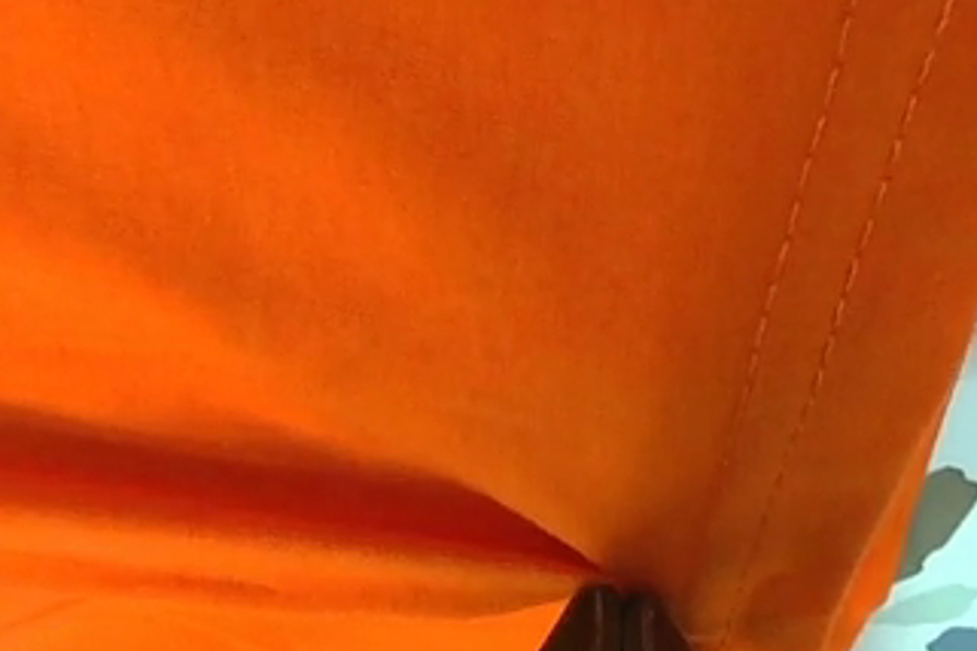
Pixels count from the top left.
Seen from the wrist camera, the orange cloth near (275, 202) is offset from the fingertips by 3 centimetres to the left.
